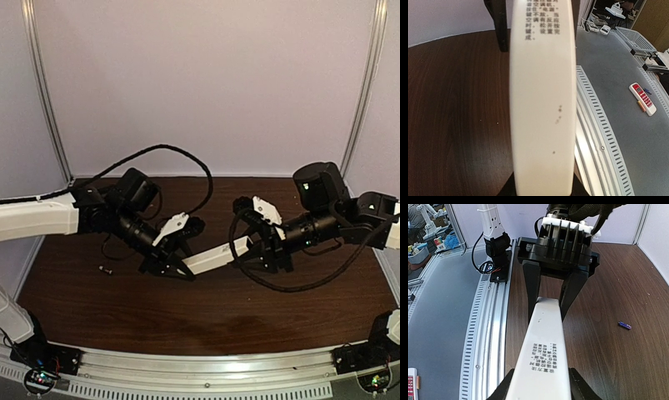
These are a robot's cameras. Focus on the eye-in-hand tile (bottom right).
Compared with the fingertips, the tiny bluish-purple cylinder battery at 624,324 sits off to the side by 24.8 cm right.
Only counting the approach direction, the tiny bluish-purple cylinder battery at 624,324 is forward of the fingertip plane by 23.5 cm.
